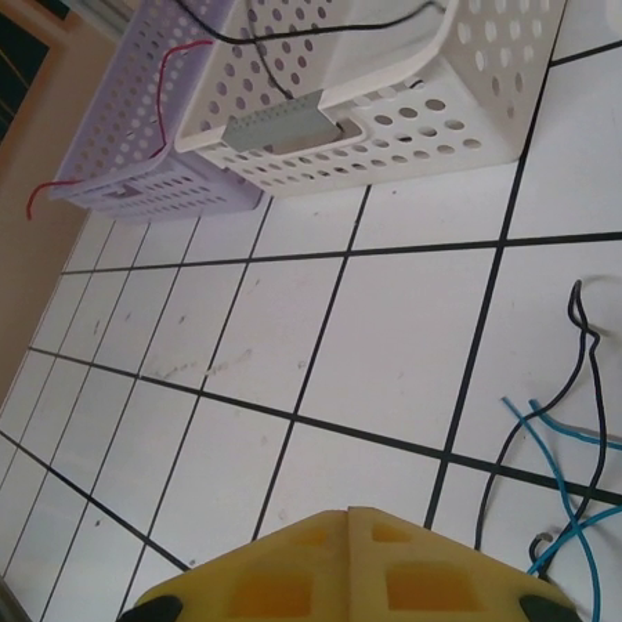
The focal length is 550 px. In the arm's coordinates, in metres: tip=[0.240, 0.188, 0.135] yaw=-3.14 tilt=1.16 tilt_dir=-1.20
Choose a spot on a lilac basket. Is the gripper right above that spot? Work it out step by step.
Lilac basket: pixel (138, 199)
Going straight down, the gripper lands at: (600, 599)
Error right in the image ~ -0.279 m
Error up in the image ~ 0.328 m
Image right, in the arm's axes = (cos(yaw), sin(yaw)) = (cos(-3.14), sin(-3.14)) = (-1.000, -0.002)
Image up, in the arm's axes = (-sin(yaw), cos(yaw)) = (0.002, -1.000)
Move = error right * image right + error up * image up = -0.279 * (-1.000, -0.002) + 0.328 * (0.002, -1.000) = (0.280, -0.327) m
Goal = tip + move = (0.240, 0.188) + (0.280, -0.327) = (0.520, -0.139) m
Distance to move = sqrt(0.280**2 + (-0.327)**2) = 0.430 m
Lined up (within 0.02 m)? 0.430 >= 0.02, so no
